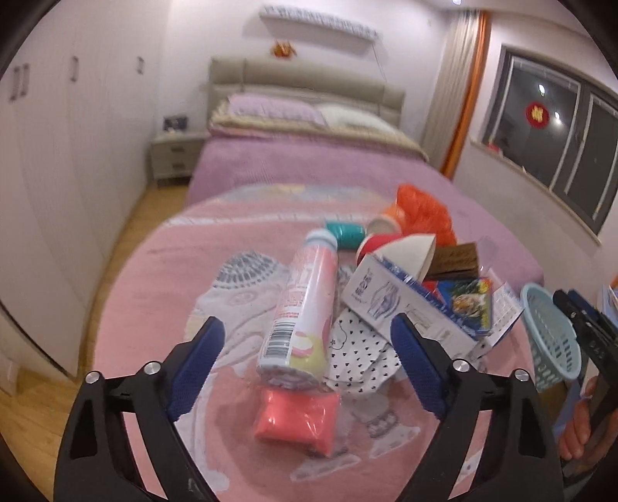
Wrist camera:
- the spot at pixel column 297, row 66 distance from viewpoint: 1567 mm
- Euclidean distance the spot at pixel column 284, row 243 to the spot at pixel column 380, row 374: 200 mm
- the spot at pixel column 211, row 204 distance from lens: 354 mm
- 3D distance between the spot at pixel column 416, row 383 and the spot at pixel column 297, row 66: 2250 mm
